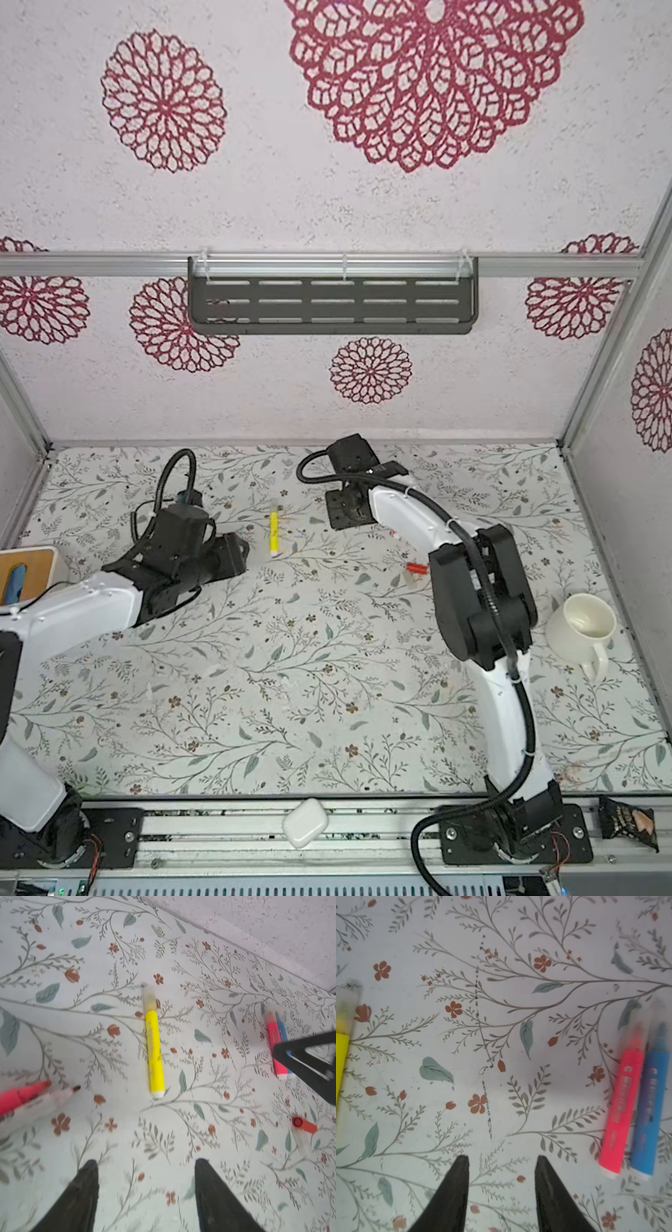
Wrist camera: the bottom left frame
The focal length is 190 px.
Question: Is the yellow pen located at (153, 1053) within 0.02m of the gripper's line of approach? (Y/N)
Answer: Y

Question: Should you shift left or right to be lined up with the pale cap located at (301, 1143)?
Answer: right

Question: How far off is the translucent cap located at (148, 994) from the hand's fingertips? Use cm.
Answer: 20.8cm

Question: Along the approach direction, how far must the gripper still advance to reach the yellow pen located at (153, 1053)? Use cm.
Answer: 14.1cm

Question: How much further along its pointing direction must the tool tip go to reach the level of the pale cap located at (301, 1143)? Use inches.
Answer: 5.9in

